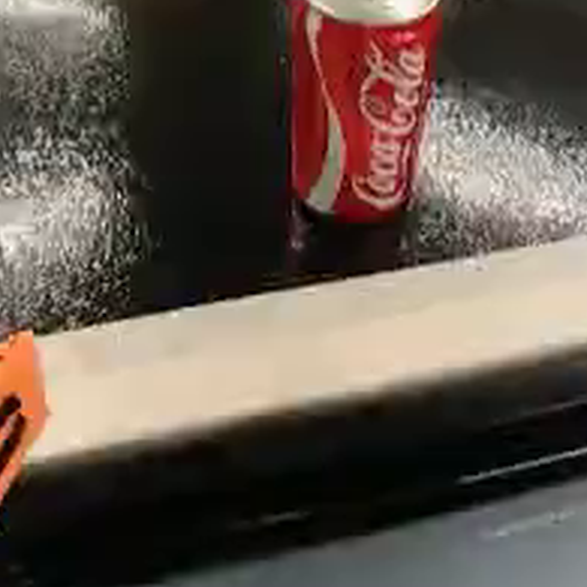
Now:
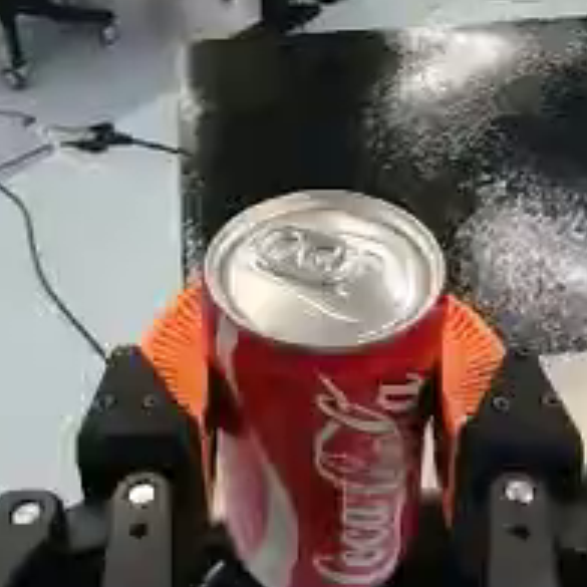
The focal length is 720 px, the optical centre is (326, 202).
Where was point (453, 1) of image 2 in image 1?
out of view
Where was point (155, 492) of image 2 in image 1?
moved
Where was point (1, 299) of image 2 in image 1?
out of view
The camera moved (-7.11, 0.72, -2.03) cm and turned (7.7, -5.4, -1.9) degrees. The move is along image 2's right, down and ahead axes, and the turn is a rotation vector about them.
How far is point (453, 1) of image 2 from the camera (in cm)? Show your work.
In image 1: out of view, so can't triangulate
Depth by eye ≈ 265.3 cm
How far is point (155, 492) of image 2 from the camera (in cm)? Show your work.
In image 1: it moved, so can't triangulate
Depth by eye ≈ 12.4 cm
